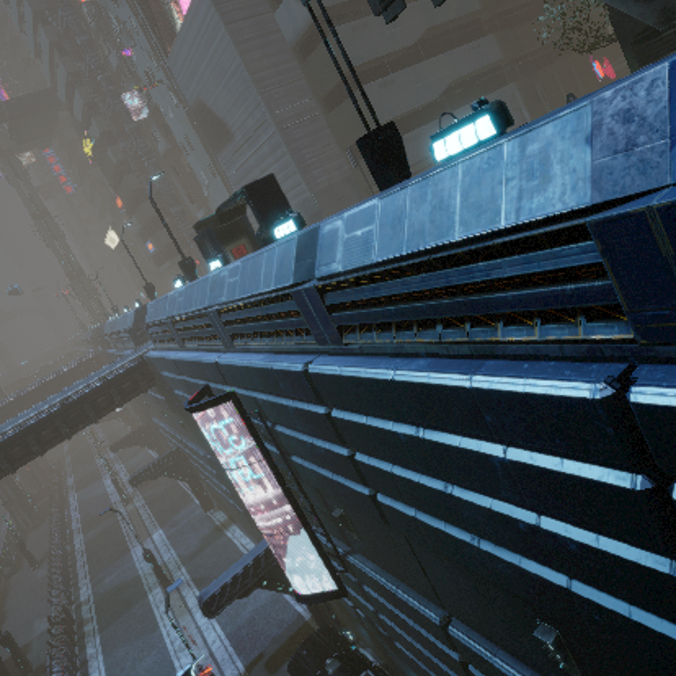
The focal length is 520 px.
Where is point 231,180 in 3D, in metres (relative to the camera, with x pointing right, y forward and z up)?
(-7.26, 34.24, 10.72)

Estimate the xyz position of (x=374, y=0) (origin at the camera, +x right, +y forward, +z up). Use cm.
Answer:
(61, 821, 563)

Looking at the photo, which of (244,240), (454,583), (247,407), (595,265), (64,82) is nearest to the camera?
(595,265)

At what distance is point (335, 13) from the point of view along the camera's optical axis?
2505 centimetres

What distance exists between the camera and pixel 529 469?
232 inches

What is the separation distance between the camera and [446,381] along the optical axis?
6.26 meters

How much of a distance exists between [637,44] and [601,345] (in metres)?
10.4

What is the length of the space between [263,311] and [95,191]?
77.1 m

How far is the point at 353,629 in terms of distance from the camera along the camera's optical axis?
20.1 m

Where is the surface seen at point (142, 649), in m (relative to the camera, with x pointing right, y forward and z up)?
(-9.20, 25.82, -14.43)

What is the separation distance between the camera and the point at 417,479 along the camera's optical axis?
837 cm

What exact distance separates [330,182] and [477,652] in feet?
75.7

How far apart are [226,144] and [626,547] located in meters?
31.8

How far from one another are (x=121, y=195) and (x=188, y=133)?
57.4 feet

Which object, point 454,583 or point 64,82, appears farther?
point 64,82

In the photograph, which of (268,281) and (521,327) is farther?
(268,281)

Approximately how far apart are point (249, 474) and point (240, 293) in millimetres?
11019

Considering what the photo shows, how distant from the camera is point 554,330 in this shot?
5140mm

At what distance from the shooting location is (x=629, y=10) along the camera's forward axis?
10.3m

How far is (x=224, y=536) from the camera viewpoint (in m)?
31.8

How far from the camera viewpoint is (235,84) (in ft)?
89.9

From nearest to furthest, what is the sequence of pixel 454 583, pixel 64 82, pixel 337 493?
pixel 454 583 → pixel 337 493 → pixel 64 82

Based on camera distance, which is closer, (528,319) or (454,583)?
(528,319)
